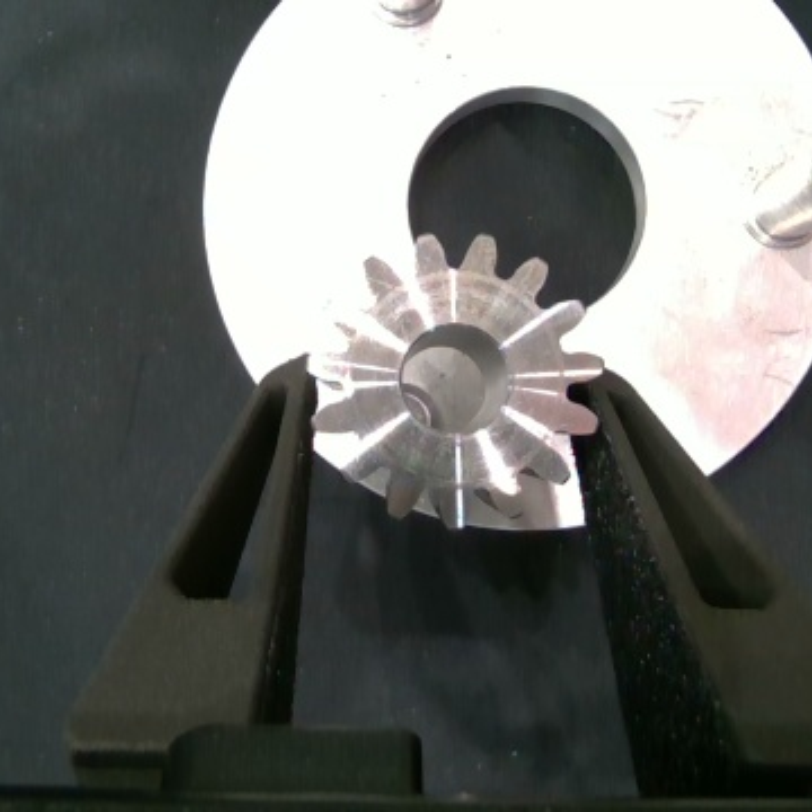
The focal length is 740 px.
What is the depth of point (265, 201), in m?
0.155
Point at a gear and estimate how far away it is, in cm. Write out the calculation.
Pixel: (452, 371)
Opposite edges: (388, 504), (532, 259)
Span in the image = √((532 − 388)² + (504 − 259)²) = 284 px
Physical span ≈ 4.3 cm
Depth = focal length × physical span / span in the image = 740 × 4.3 / 284 = 11.2 cm
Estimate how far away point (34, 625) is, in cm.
16.1
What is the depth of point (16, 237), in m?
0.162
